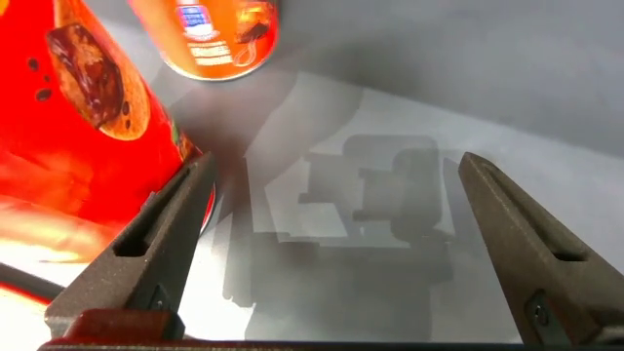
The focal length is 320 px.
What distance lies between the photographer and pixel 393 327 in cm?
13.1

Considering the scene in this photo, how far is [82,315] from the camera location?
6.1 cm

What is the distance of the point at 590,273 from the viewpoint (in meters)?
0.07

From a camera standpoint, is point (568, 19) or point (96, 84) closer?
point (96, 84)

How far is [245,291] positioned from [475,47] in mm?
181

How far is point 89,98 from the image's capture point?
0.08 metres

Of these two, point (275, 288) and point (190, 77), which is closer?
point (275, 288)

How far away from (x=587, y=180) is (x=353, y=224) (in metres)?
0.12

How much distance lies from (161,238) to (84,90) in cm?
4.0

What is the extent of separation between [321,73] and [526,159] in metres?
0.12

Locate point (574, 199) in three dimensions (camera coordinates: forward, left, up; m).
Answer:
(0.152, -0.127, -0.011)

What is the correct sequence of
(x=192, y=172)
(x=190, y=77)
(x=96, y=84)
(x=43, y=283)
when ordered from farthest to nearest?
1. (x=190, y=77)
2. (x=43, y=283)
3. (x=192, y=172)
4. (x=96, y=84)

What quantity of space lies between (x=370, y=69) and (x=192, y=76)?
98 millimetres

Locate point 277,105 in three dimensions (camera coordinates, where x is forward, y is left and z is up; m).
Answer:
(0.167, 0.018, 0.037)

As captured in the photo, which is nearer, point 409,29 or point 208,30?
point 208,30

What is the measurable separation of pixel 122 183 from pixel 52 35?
3.9 centimetres

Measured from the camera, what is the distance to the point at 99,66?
80 mm

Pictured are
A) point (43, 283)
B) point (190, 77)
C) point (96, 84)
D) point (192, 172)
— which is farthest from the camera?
point (190, 77)

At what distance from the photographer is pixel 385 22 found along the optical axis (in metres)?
0.19

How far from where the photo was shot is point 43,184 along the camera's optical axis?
71mm

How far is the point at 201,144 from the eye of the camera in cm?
15.9

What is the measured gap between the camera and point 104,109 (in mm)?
81

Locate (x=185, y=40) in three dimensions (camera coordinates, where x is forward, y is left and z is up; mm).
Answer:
(150, 59, 64)
